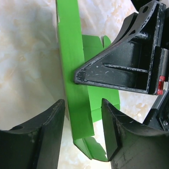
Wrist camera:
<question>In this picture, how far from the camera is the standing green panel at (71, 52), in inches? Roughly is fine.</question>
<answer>That's 6 in.</answer>
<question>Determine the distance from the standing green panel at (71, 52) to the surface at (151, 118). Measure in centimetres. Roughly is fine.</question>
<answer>Close to 33 cm.</answer>
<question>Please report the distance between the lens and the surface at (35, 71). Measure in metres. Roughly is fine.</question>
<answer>It's 0.19 m away.</answer>
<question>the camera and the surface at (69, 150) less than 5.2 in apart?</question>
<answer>no</answer>
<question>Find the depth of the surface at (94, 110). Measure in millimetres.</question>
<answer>Its depth is about 253 mm.</answer>
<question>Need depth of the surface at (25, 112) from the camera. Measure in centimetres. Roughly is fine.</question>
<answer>About 18 cm.</answer>
